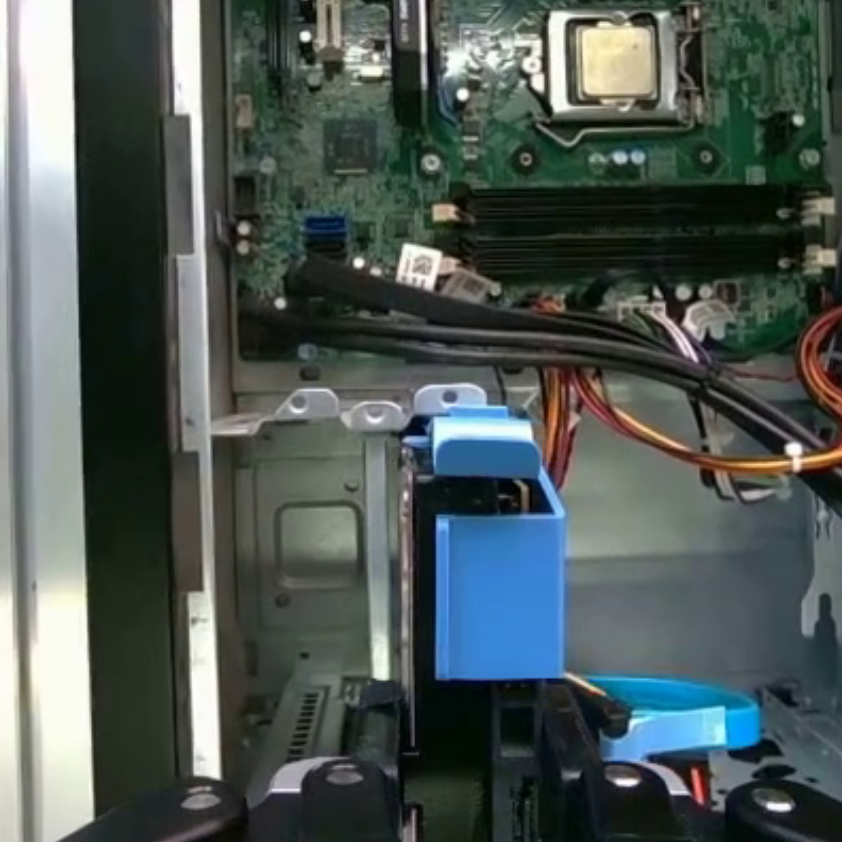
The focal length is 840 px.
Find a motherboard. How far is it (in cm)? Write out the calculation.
Pixel: (526, 79)
Endpoints: (232, 105), (821, 105)
Span in the image = 821 − 232 = 589 px
Physical span ≈ 24.3 cm
Depth = focal length × physical span ÷ span in the image = 840 × 24.3 ÷ 589 = 34.7 cm
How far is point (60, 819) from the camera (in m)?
0.353
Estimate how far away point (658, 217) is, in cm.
33.8
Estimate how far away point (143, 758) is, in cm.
18.2
